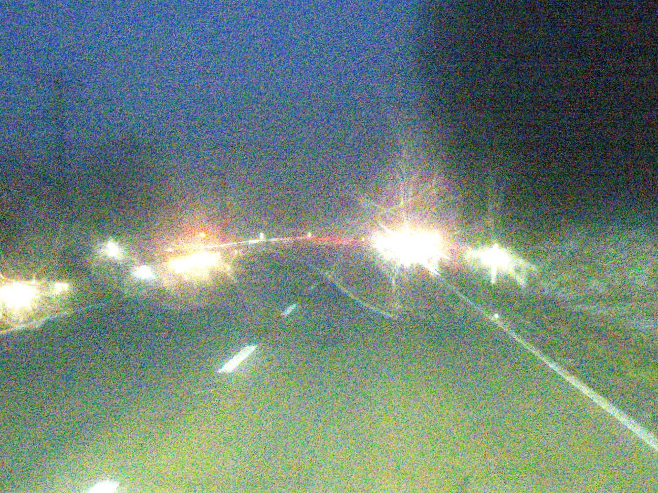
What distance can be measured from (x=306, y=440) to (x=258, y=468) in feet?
4.06

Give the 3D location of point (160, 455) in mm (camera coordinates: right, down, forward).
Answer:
(-1081, 1339, 11632)

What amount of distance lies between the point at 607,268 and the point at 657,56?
636 cm

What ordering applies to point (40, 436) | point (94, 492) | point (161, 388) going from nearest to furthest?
point (94, 492) → point (40, 436) → point (161, 388)

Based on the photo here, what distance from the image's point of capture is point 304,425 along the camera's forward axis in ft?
44.2

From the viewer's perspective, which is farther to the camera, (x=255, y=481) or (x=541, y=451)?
(x=541, y=451)

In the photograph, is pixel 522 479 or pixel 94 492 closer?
pixel 94 492

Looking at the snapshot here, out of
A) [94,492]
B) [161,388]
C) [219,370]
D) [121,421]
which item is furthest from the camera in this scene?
[219,370]

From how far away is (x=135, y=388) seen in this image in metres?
16.6

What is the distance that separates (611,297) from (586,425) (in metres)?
19.0

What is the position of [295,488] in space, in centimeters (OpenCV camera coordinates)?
(-19, 138, 1035)

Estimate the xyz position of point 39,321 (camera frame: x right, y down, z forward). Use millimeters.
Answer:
(-4356, 1129, 27203)

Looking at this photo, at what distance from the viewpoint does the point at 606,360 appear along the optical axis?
1899 centimetres

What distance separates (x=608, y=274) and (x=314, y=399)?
72.3ft

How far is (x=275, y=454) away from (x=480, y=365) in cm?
762

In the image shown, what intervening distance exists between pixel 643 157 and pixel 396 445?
31884 millimetres

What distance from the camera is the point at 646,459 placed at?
1172cm

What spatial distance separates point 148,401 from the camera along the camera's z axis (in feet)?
48.9

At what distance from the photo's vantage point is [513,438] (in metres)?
12.3

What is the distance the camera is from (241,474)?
10867mm

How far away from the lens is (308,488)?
33.9 ft

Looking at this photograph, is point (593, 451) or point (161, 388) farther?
point (161, 388)

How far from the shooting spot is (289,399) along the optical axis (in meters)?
15.2
